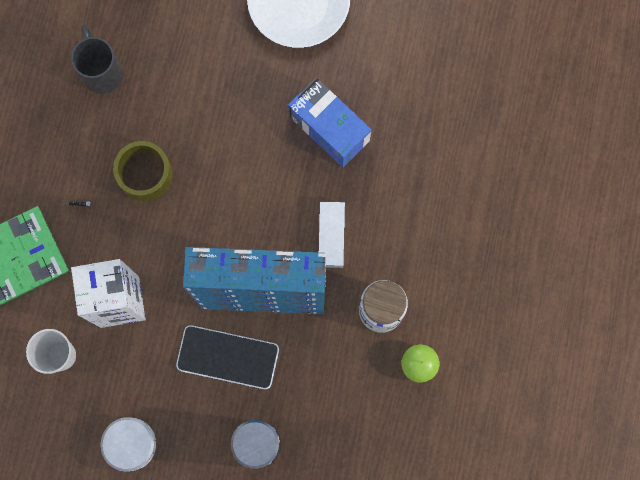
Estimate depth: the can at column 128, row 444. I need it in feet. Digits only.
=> 6.4
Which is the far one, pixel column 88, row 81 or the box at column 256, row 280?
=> pixel column 88, row 81
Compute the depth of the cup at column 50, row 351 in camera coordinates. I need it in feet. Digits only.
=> 6.6
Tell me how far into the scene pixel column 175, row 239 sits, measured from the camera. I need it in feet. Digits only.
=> 6.7
